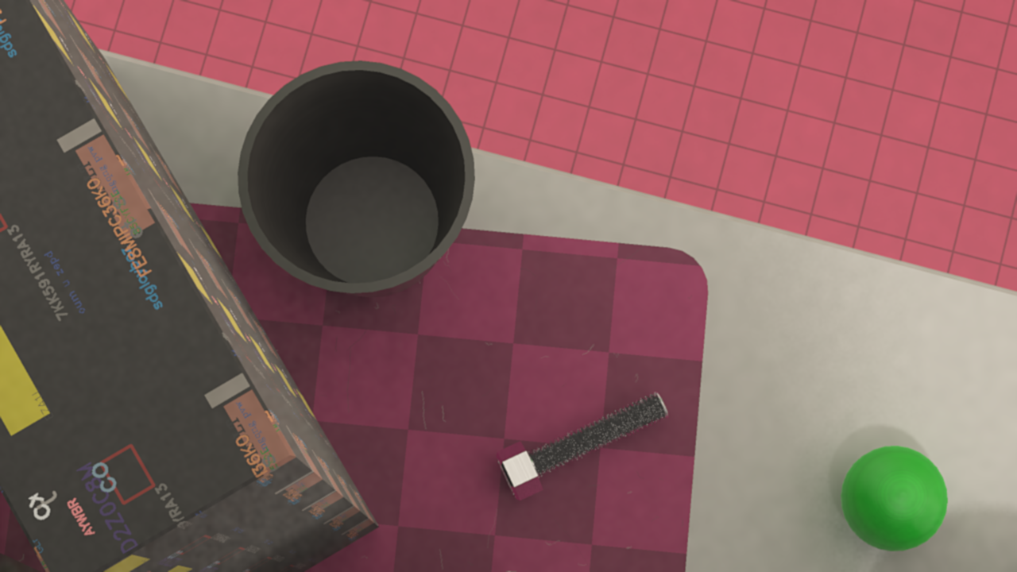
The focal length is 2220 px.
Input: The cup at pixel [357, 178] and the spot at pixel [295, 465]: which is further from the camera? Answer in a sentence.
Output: That would be the cup at pixel [357, 178].
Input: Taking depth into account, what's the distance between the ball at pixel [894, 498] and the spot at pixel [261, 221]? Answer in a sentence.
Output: They're about 0.220 m apart.
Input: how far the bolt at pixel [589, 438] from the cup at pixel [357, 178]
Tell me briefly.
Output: Approximately 0.120 m.
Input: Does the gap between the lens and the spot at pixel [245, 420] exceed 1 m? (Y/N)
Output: N.
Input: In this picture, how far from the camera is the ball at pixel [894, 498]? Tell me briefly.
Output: Around 0.712 m.
